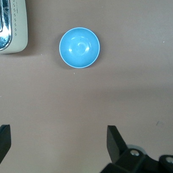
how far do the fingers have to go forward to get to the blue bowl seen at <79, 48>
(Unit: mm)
428mm
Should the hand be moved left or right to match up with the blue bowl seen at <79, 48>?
right
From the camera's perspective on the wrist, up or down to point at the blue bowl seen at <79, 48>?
up
